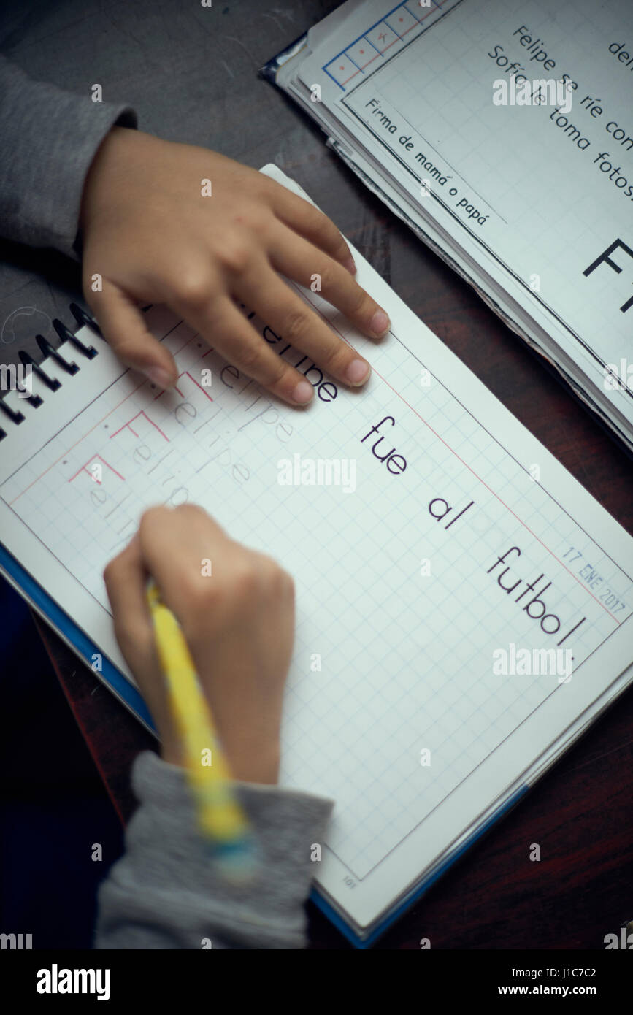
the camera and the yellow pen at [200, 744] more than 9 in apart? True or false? true
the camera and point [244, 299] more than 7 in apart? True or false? true
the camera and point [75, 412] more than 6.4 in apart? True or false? true
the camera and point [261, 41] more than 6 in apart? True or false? true
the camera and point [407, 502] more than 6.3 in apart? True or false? true
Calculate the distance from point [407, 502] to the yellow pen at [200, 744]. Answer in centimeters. roughly 13.6 cm
